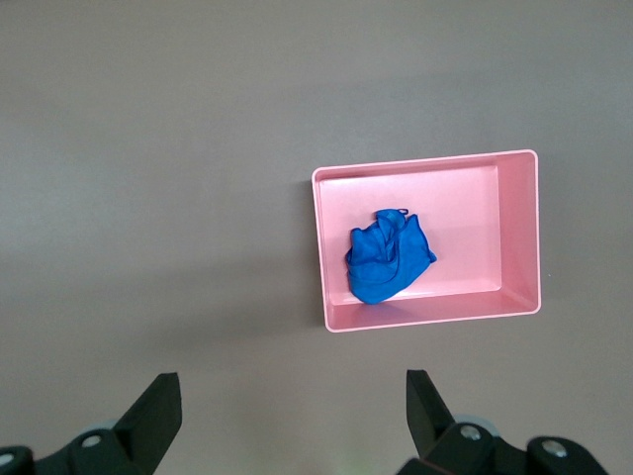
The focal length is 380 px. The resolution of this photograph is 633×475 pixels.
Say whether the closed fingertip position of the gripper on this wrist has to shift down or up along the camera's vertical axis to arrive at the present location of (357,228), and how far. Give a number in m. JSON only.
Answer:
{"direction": "up", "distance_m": 0.078}

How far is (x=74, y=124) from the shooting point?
0.624m

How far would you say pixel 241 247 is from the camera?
0.650m

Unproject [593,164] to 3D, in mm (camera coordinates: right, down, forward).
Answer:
(459, -124, 632)

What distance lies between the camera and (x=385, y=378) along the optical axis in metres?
0.680

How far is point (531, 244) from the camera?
57.6 centimetres

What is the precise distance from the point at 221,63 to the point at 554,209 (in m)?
0.602

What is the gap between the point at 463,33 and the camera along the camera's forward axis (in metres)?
0.606

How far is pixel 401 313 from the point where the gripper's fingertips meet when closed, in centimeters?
47.8

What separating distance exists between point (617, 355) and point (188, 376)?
0.765m

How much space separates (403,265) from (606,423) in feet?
1.599

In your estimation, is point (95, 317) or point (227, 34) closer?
point (227, 34)

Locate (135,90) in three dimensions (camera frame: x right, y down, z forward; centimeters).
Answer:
(-29.9, -24.1, 61.7)

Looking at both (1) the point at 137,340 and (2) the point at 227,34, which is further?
(1) the point at 137,340

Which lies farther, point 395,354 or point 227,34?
point 395,354

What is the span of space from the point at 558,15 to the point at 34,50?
2.753 ft

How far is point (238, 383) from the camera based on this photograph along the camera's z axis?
68.1cm

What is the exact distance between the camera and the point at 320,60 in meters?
0.611

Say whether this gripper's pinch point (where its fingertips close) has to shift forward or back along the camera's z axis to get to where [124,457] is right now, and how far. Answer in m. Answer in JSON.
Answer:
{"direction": "back", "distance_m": 0.067}

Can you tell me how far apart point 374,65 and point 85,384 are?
74.5 cm

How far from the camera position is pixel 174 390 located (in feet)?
0.482

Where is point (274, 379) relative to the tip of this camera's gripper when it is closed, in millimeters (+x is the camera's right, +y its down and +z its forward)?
(-68, 190, 516)

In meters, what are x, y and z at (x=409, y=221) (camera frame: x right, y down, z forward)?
(0.149, -0.029, 0.628)

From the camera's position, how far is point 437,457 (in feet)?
0.309

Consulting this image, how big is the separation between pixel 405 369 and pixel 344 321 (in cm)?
16.8
